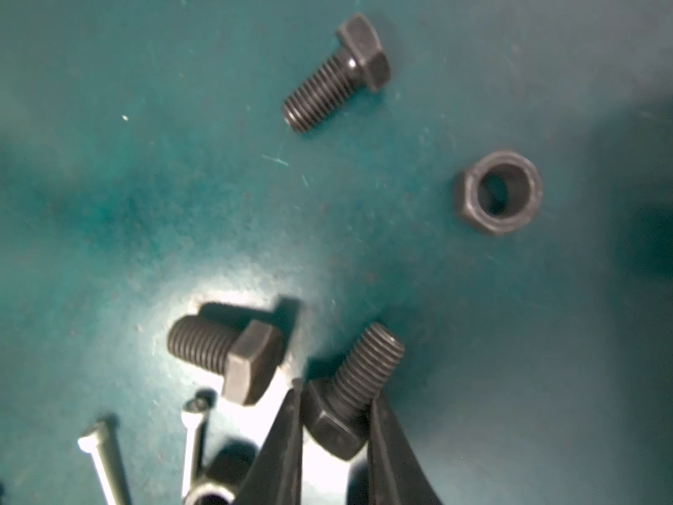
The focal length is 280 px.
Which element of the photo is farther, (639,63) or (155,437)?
(155,437)

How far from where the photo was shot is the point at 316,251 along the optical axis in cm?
9.7

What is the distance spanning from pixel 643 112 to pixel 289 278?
121 mm

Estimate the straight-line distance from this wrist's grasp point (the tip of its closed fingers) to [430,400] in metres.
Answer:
0.04

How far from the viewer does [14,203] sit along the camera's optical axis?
103 mm

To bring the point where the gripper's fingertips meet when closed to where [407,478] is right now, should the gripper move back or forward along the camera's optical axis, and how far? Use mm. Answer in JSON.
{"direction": "back", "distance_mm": 34}

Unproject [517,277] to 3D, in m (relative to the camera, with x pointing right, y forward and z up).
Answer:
(0.059, 0.094, -0.007)

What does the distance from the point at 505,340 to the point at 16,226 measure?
0.18 m

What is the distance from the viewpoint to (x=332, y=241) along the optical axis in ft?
0.32

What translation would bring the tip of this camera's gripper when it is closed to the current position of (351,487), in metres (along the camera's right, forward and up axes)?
(0.007, 0.008, -0.031)

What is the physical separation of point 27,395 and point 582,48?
0.23 meters

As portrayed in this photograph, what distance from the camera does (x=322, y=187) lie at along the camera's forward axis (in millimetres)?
95

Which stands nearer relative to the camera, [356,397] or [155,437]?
[356,397]

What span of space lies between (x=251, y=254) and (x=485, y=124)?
0.285ft

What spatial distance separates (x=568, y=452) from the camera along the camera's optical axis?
0.10m

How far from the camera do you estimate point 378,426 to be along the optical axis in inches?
3.02

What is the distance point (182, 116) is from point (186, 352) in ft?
0.24

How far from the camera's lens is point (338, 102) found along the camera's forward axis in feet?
0.28

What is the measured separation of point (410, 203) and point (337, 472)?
0.09 meters

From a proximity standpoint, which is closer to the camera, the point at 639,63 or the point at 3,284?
the point at 639,63

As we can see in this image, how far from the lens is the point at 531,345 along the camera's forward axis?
3.76 inches

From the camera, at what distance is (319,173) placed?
0.312 feet

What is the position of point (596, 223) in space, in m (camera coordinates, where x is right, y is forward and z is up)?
(0.082, 0.091, 0.009)

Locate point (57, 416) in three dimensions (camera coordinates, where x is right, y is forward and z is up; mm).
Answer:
(-109, 110, -60)

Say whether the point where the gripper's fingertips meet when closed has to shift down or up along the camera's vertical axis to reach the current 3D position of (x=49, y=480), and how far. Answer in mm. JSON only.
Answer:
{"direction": "down", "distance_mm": 36}
